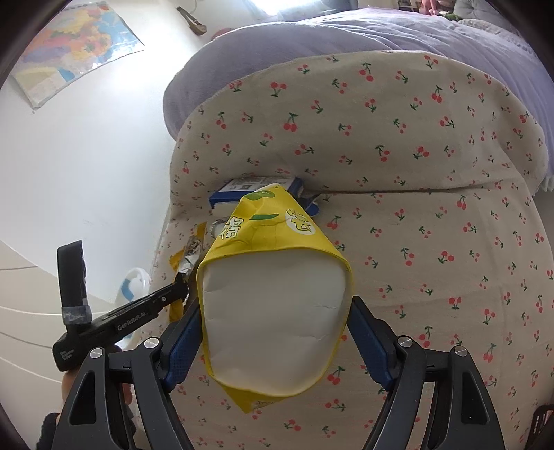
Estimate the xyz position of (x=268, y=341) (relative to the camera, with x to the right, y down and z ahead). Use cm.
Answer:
(-0.5, 4.4, 9.0)

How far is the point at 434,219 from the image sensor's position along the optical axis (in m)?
0.18

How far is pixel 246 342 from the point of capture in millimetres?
90

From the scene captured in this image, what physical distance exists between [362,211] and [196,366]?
0.874 ft

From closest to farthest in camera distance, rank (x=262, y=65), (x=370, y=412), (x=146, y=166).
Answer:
1. (x=370, y=412)
2. (x=262, y=65)
3. (x=146, y=166)

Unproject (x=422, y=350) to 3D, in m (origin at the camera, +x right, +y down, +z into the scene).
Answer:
(0.056, 0.042, 0.061)

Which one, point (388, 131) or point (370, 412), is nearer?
point (370, 412)

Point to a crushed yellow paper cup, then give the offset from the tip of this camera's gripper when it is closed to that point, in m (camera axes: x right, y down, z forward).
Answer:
(277, 312), offset (-0.002, -0.007, -0.040)

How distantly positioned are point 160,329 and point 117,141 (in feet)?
2.86

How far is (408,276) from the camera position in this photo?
0.558ft

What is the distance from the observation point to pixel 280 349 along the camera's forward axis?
0.294ft

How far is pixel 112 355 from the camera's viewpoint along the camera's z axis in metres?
0.06

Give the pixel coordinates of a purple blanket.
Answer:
(346, 35)

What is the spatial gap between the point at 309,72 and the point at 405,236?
0.18 m

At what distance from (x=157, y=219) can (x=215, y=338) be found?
0.92 m

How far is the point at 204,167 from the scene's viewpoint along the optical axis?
23.4 centimetres

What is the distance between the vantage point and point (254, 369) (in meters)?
0.09

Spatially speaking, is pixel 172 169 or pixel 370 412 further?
pixel 172 169

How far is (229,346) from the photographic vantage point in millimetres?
90
